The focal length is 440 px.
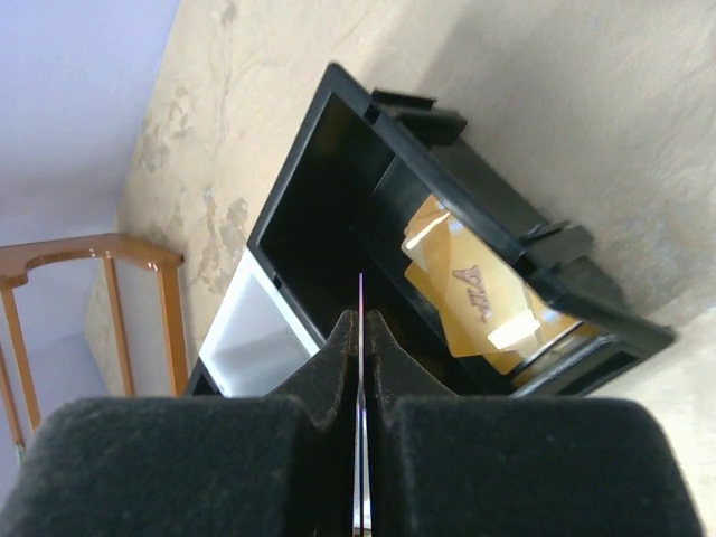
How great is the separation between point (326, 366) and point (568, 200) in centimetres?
16.9

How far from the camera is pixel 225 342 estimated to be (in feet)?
1.058

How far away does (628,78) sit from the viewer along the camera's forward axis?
188 mm

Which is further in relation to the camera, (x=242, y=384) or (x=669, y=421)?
(x=242, y=384)

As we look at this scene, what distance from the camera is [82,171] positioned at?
50.9cm

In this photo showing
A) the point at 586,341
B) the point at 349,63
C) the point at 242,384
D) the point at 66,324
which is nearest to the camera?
the point at 586,341

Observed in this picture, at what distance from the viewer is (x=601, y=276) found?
200 millimetres

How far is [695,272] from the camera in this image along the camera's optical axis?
18.6cm

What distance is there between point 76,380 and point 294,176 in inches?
30.28

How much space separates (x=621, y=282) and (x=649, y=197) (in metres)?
0.041

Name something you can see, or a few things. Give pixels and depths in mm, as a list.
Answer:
- bin (293, 180): 230 mm

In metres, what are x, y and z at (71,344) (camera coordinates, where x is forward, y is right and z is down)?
(0.795, -0.539, 0.127)

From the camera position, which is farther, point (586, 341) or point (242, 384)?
point (242, 384)

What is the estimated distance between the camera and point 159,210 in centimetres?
50.5

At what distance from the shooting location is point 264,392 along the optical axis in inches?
13.02

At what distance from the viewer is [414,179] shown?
267 mm

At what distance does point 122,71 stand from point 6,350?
354mm

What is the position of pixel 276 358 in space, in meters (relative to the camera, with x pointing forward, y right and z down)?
(0.353, -0.071, 0.068)
